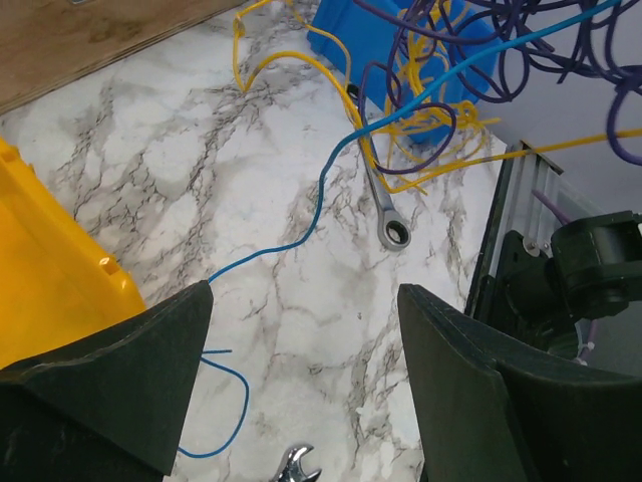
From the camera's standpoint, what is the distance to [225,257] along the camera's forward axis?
33.7cm

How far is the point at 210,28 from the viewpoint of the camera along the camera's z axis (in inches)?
17.77

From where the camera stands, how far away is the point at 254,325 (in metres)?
0.32

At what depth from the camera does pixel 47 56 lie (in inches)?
13.17

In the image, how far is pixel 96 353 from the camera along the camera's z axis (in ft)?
0.26

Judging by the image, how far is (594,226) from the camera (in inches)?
14.33

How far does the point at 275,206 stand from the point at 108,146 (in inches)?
6.05

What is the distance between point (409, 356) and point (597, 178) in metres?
0.66

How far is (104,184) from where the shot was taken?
1.052 feet

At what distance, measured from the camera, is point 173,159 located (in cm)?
35.7

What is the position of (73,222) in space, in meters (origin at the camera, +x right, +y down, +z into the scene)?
(-0.144, -0.013, 0.224)

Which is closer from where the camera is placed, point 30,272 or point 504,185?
point 30,272

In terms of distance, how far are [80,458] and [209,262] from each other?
0.869ft

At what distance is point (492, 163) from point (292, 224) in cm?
35.9

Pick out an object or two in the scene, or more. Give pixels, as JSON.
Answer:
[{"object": "blue cable", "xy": [321, 191]}]

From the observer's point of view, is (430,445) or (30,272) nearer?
(430,445)

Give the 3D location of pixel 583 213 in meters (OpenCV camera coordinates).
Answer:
(0.423, -0.053, 0.633)

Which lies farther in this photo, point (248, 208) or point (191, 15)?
point (191, 15)
